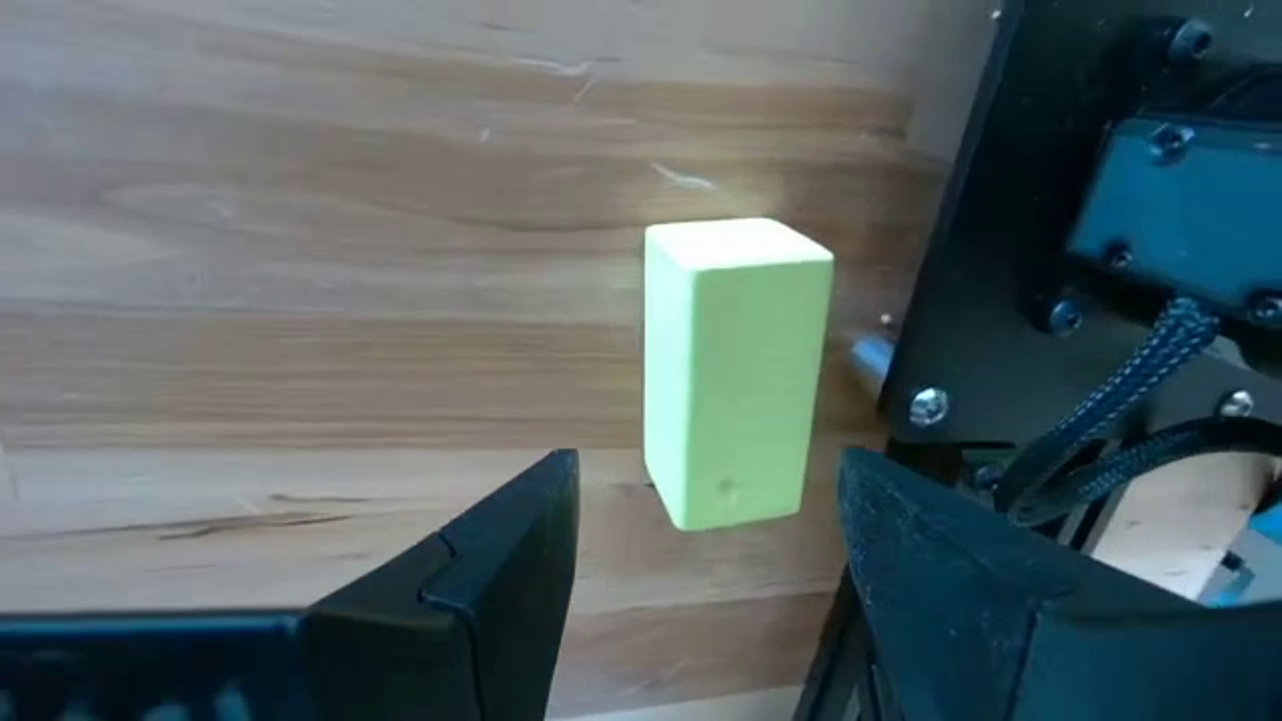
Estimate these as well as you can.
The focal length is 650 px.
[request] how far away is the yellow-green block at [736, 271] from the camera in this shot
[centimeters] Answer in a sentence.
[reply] In this image, the depth of the yellow-green block at [736, 271] is roughly 11.9 cm.
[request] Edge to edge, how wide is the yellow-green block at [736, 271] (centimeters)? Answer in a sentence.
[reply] The yellow-green block at [736, 271] is roughly 3.8 cm across.
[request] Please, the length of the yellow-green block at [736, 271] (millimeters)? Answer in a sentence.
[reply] At its longest, the yellow-green block at [736, 271] measures roughly 66 mm.
